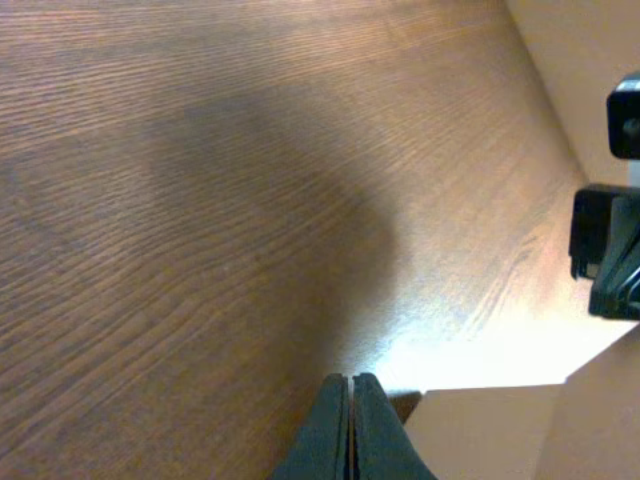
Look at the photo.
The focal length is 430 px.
What's the z-distance of the spot at pixel <366, 63> from the camera? around 14.9 inches
Who's closer to the camera, the spot at pixel <626, 122> or the spot at pixel <386, 418>? the spot at pixel <386, 418>
Please compute the straight-line distance between the spot at pixel <626, 122> and the spot at pixel <71, 402>. around 11.5 inches
